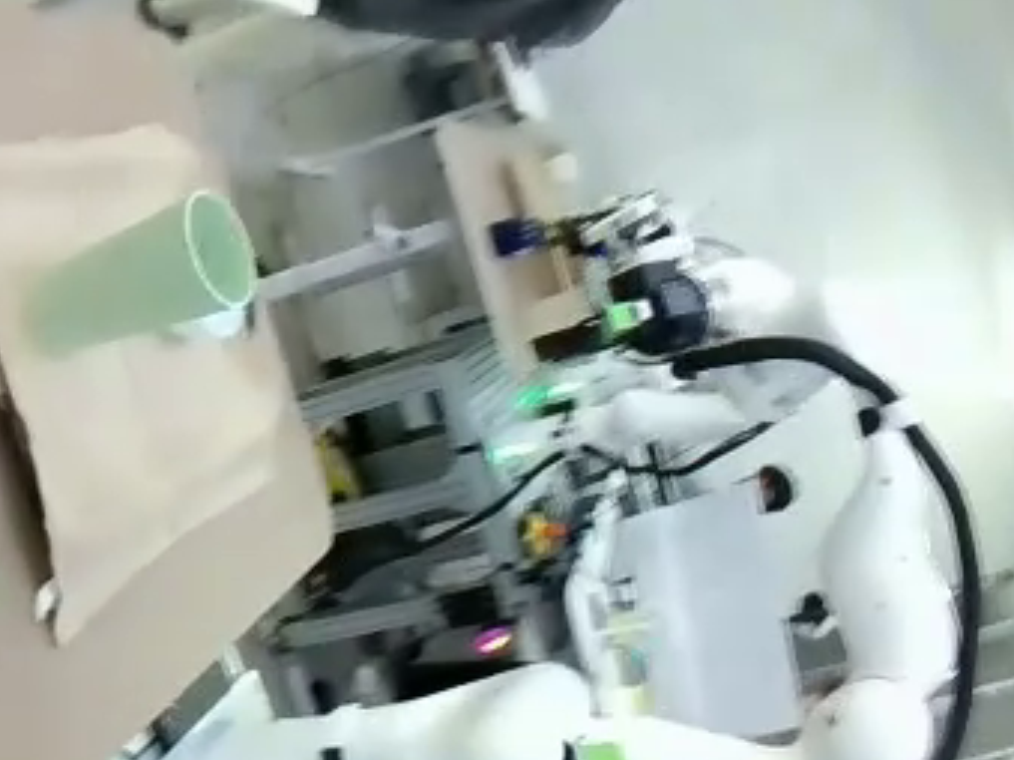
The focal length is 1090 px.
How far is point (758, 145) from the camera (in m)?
4.485
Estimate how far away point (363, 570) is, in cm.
276.2
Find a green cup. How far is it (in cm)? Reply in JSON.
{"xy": [177, 264], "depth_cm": 72.7}
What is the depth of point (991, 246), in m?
4.157
